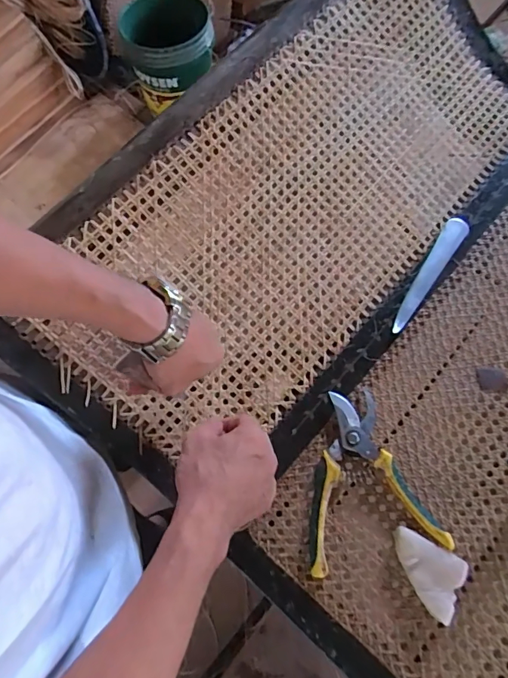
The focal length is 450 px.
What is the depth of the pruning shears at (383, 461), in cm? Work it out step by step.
Edges: (329, 391), (453, 550)
Actual size across the view ≈ 21.0 cm
Apparent size = √((453 - 329)² + (550 - 391)²) = 202 px
Depth = focal length × actual size / apparent size = 450 × 21.0 / 202 = 46.8 cm
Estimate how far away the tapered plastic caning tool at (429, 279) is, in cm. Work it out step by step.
Edges: (466, 221), (392, 332)
Actual size across the view ≈ 16.7 cm
Apparent size = √((466 - 392)² + (332 - 221)²) = 133 px
Depth = focal length × actual size / apparent size = 450 × 16.7 / 133 = 56.5 cm
